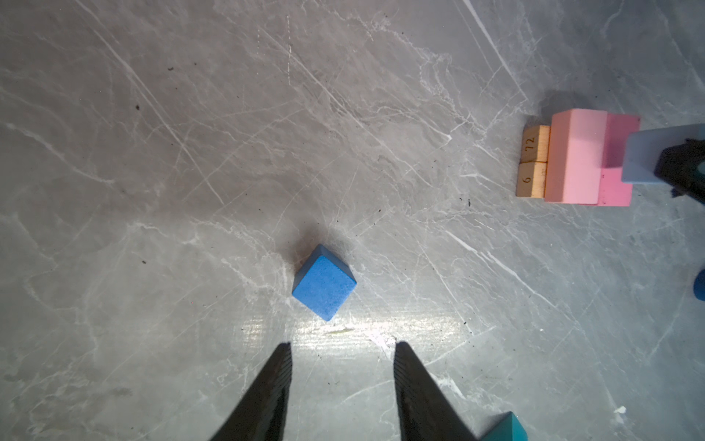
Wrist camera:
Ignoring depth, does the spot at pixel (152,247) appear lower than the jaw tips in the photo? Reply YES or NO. NO.
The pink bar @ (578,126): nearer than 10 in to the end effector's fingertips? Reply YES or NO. YES.
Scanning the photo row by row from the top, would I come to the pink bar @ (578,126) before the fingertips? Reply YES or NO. YES.
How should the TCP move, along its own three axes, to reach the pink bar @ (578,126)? Right by 16.3 cm, up by 6.3 cm, forward by 11.3 cm.
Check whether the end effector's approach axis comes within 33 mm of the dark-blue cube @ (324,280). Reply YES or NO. YES.
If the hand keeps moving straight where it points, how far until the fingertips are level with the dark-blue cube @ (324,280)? Approx. 5.8 cm.
